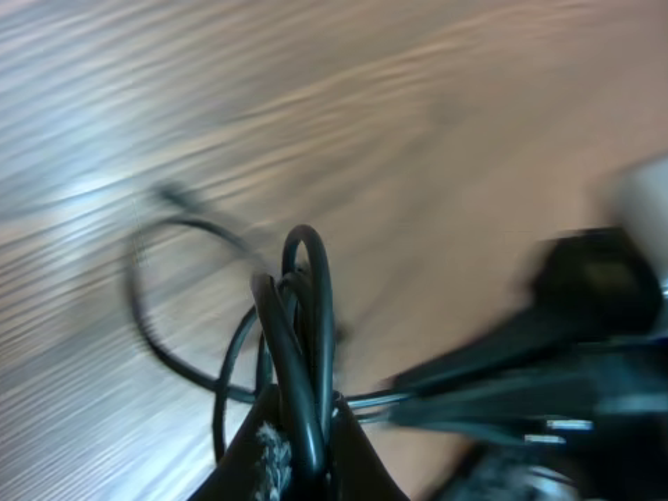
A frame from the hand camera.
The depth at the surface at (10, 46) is 22.2cm.
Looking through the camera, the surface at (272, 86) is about 30.9cm away.
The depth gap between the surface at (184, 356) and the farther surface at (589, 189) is 27.7cm.
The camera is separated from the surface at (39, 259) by 23.4cm.
